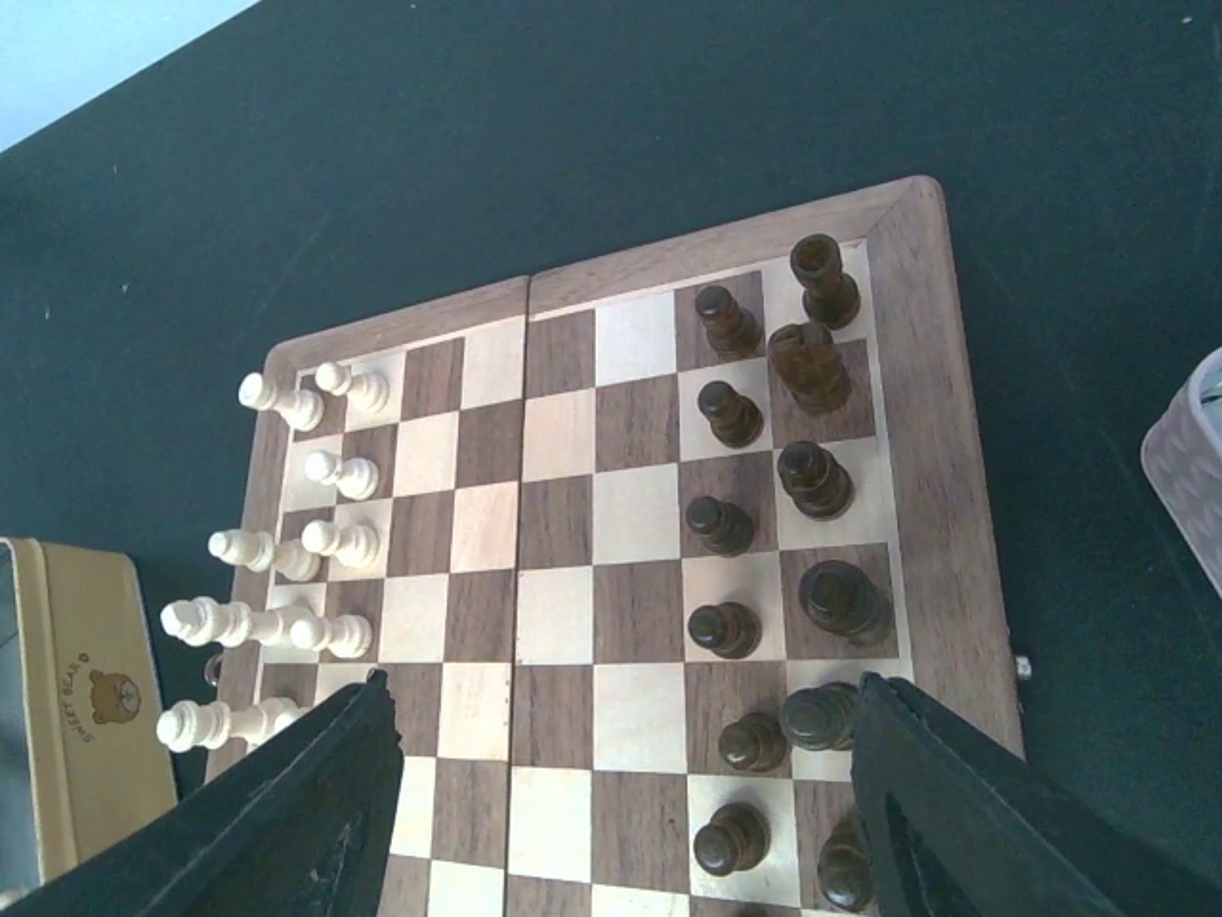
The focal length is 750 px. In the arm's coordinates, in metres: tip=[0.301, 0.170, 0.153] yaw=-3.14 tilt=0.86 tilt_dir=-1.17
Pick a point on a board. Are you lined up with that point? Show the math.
Board: pixel (541, 444)
Going straight down, the gripper lands at: (769, 716)
Offset right in the image ≈ -0.084 m
Offset up in the image ≈ 0.089 m
Image right, in the arm's axes = (cos(yaw), sin(yaw)) = (cos(-3.14), sin(-3.14)) = (-1.000, -0.002)
Image up, in the arm's axes = (-sin(yaw), cos(yaw)) = (0.002, -1.000)
Move = offset right × image right + offset up × image up = -0.084 × (-1.000, -0.002) + 0.089 × (0.002, -1.000) = (0.084, -0.089) m
Goal = tip + move = (0.301, 0.170) + (0.084, -0.089) = (0.385, 0.081) m
Length of the move = √(0.084² + (-0.089)²) = 0.122 m
Lined up (within 0.02 m)? 0.122 ≥ 0.02, so no
